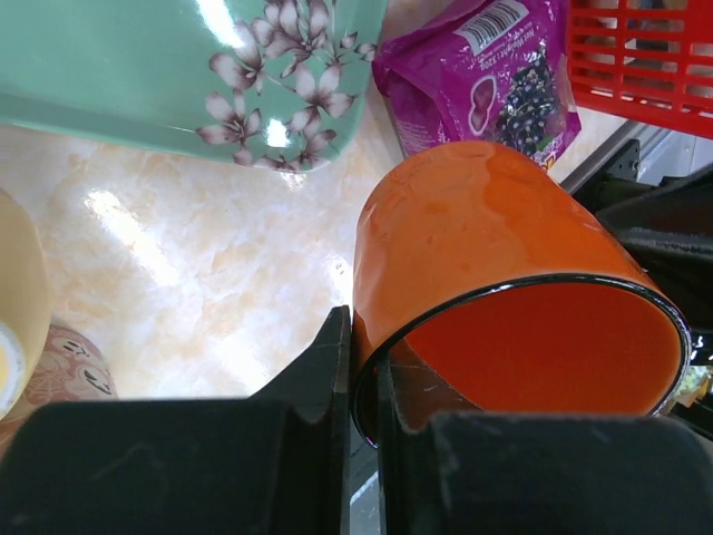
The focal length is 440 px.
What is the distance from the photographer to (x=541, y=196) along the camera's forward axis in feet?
0.398

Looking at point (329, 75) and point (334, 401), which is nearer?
point (334, 401)

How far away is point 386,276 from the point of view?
0.114 metres

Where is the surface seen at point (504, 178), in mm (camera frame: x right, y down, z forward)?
(42, -27, 129)

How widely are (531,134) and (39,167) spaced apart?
11.93 inches

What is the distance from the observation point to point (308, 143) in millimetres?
279

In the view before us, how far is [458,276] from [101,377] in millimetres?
200

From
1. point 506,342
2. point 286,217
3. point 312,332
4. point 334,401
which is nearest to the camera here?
point 334,401

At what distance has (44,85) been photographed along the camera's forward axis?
0.189 m

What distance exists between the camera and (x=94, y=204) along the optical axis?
0.220m

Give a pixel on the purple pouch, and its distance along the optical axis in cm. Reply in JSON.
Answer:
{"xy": [440, 106], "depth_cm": 25.5}

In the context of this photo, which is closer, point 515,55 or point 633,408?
point 633,408

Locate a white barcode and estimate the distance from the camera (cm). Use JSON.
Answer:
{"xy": [496, 25], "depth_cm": 26.0}

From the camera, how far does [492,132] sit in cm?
29.4

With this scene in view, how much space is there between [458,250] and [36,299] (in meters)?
0.153

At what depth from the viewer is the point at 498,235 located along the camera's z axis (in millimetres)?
105

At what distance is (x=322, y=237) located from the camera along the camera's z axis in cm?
31.9

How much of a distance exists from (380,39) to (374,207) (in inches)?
7.64

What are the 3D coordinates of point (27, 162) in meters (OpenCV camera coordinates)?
(-0.154, -0.049, 0.197)
